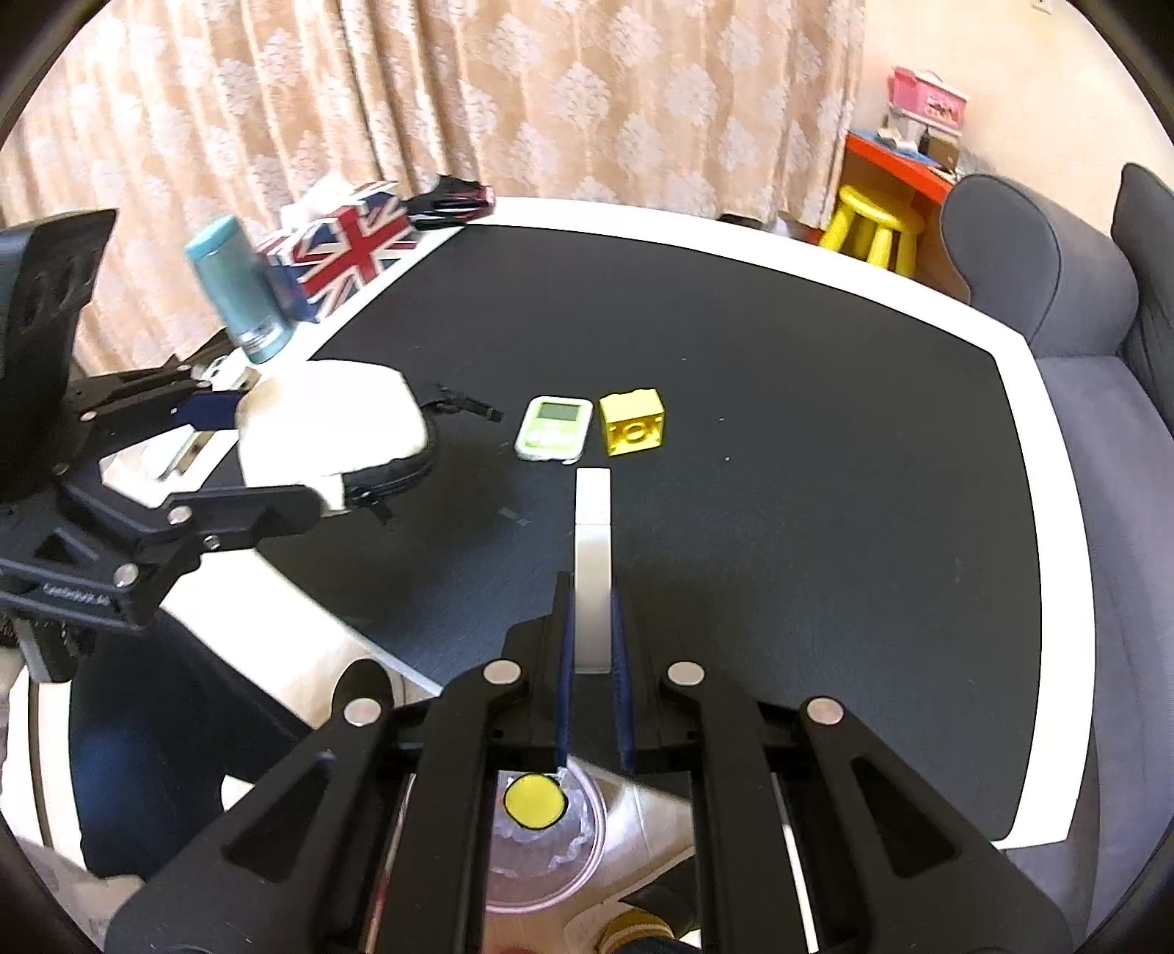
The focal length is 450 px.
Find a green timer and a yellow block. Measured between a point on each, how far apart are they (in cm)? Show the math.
Green timer: pixel (552, 432), depth: about 27.8 cm
Yellow block: pixel (633, 419), depth: about 25.7 cm
Gap across the image: about 4.9 cm
Depth gap = 27.8 - 25.7 = 2.1 cm
Straight-line distance = sqrt(gap across the image^2 + depth gap^2) = sqrt(4.9^2 + 2.1^2) = 5.3 cm
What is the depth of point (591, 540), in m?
0.119
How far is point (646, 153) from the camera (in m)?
0.971
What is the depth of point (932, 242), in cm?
97.8
